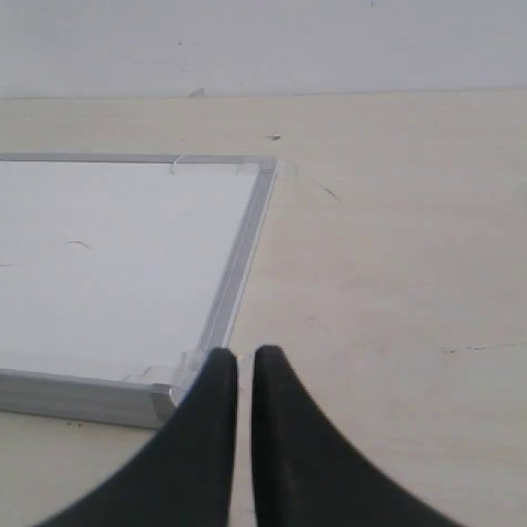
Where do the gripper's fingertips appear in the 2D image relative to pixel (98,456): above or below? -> Above.
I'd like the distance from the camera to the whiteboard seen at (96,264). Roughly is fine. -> ~39 cm.
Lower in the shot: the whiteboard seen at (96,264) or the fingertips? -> The fingertips.
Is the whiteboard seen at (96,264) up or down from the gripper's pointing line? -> Down.
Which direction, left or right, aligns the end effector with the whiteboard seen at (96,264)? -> Left.
